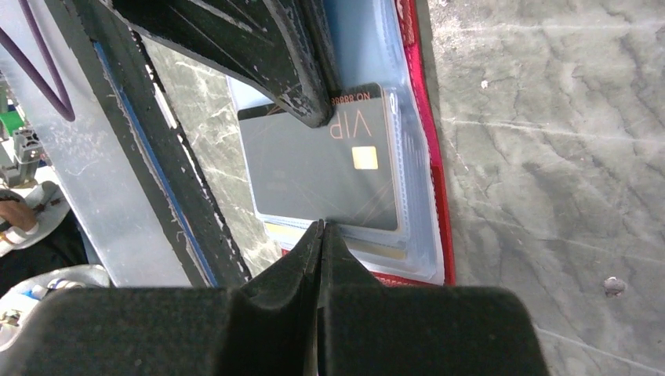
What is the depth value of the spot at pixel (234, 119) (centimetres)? 20.0 centimetres.
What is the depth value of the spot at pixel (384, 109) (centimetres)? 11.6 centimetres.
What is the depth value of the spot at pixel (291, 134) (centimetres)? 14.9 centimetres.
